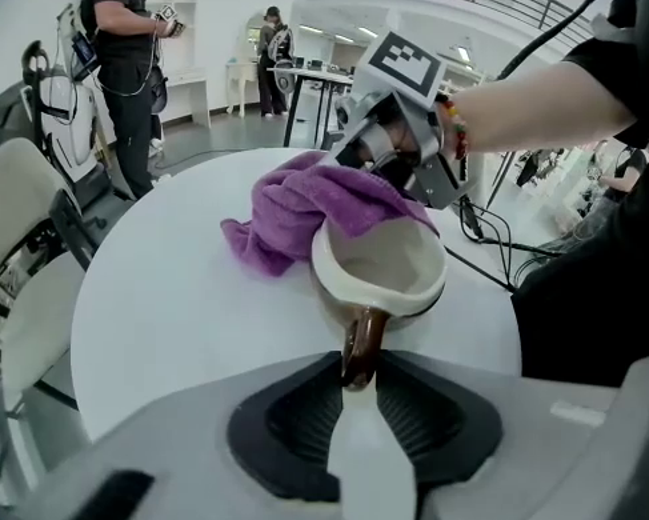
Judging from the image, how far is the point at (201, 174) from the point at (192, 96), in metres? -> 3.19 metres
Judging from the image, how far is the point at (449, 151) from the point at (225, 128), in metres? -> 2.94 metres
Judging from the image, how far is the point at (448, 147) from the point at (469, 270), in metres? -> 0.15 metres
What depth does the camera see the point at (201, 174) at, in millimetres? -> 263 millimetres
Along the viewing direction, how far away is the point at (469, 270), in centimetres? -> 21 centimetres
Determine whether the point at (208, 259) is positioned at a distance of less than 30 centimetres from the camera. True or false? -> True
